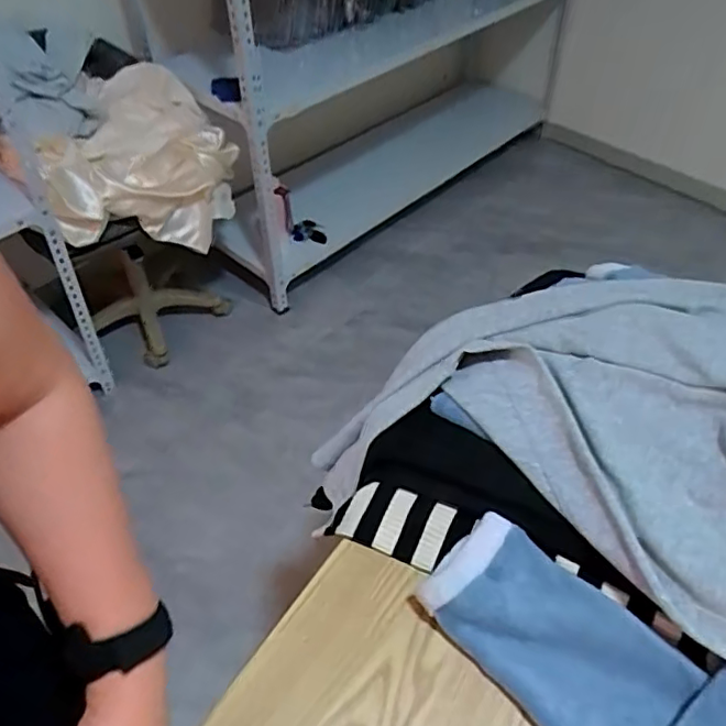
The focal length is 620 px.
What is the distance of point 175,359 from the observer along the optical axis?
1.686 m

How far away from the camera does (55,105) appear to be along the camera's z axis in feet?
4.242

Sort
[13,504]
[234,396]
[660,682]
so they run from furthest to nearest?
[234,396]
[660,682]
[13,504]

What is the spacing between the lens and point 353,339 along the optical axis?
176.6cm

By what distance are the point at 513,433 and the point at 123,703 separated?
37.4cm

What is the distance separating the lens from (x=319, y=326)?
70.91 inches

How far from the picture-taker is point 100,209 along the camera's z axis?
1287mm

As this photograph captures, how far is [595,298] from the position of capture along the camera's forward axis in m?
0.673

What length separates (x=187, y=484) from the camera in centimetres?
144.5

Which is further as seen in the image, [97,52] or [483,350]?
[97,52]

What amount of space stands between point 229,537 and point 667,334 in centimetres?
103.8

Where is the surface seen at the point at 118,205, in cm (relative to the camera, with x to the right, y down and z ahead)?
(-52.9, -34.1, 134.5)

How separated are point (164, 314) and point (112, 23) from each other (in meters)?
0.724

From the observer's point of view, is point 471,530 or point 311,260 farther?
point 311,260

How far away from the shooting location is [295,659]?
516mm

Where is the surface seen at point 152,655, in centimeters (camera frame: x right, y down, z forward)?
(-13.2, 18.4, 39.1)

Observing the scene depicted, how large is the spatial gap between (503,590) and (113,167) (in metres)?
1.251

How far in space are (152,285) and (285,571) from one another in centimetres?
95.8

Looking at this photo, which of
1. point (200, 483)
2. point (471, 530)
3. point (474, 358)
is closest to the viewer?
point (471, 530)

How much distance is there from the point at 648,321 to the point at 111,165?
1193 millimetres

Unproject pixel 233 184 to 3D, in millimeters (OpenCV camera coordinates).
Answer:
(-337, -467, 1623)

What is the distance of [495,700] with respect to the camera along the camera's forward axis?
0.483 m
